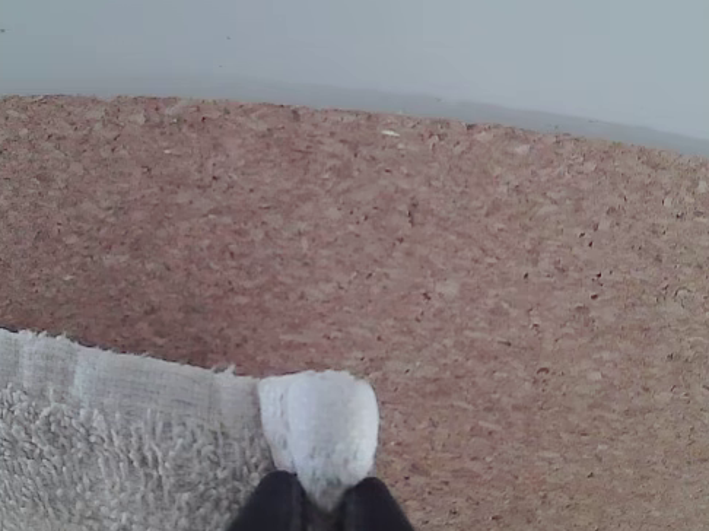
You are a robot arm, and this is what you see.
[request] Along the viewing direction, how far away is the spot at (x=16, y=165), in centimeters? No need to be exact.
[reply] 11 centimeters or so.
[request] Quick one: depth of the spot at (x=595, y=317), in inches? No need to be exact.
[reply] Around 4 inches.
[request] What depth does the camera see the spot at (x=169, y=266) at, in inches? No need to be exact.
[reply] Roughly 4 inches.
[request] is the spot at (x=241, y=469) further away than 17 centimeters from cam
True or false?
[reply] False
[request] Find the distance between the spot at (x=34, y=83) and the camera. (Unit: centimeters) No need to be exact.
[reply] Maybe 12 centimeters.
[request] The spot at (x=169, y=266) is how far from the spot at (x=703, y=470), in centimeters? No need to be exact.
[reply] Around 8 centimeters, point to point.
